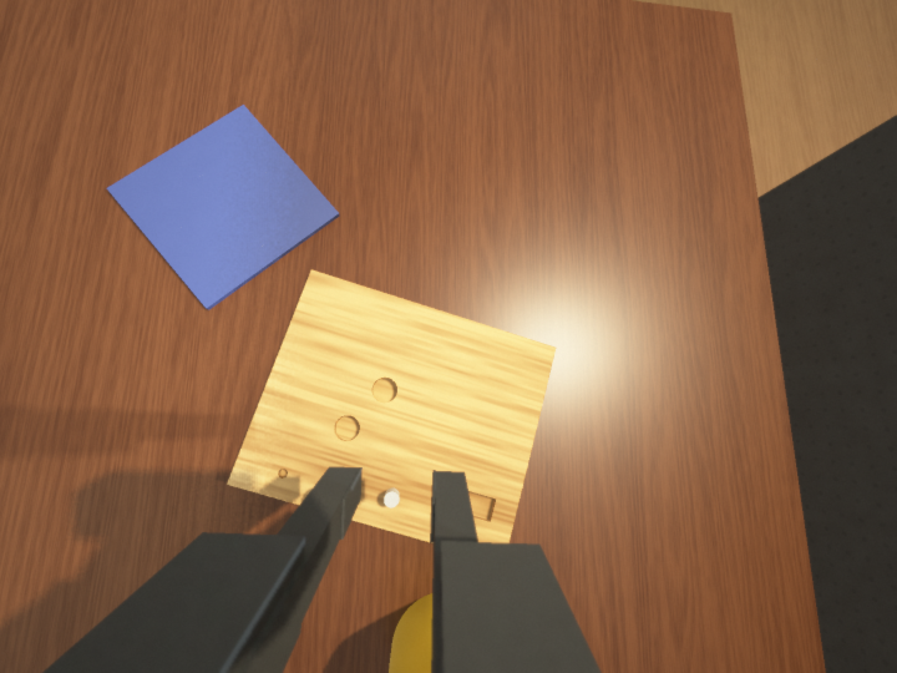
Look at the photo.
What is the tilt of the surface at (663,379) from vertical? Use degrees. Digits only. 90
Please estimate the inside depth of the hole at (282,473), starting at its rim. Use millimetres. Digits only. 5
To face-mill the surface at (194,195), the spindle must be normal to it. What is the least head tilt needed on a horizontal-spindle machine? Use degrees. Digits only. 90
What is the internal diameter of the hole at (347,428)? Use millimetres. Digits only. 13
